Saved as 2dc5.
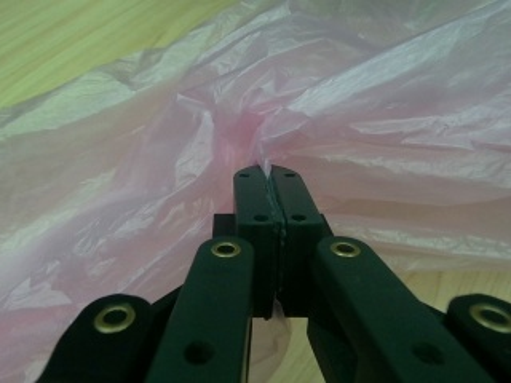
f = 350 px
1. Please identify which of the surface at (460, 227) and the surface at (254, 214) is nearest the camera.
the surface at (254, 214)
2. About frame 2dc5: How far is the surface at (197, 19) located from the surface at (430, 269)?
23.5 cm
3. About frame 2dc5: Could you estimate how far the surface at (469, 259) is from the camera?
12.4 cm
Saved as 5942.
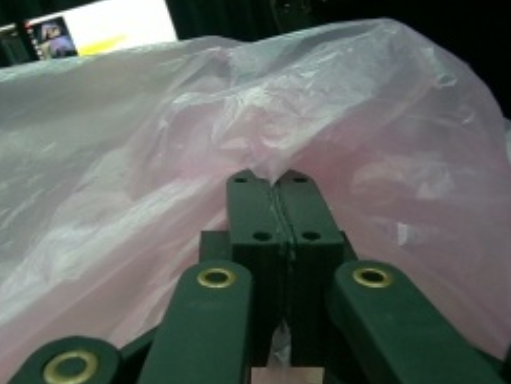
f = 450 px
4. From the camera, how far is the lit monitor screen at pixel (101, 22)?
184.0 cm
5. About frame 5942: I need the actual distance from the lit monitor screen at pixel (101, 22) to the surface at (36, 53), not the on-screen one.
29.8 cm
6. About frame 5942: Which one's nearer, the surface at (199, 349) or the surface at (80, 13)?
the surface at (199, 349)
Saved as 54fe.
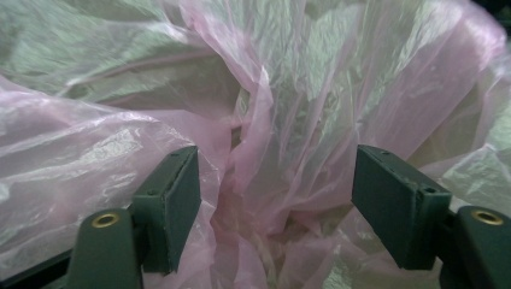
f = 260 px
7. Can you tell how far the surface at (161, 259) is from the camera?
6.9 cm
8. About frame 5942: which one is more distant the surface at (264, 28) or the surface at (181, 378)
the surface at (264, 28)
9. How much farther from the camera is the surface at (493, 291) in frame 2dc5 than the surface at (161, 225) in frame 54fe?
5.4 cm
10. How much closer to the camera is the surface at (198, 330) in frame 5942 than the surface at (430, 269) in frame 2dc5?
6.4 cm
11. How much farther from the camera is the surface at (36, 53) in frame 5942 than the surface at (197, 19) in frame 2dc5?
144.8 cm
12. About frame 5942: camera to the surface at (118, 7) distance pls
187.3 cm
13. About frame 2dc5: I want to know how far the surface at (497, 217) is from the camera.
13.1 cm
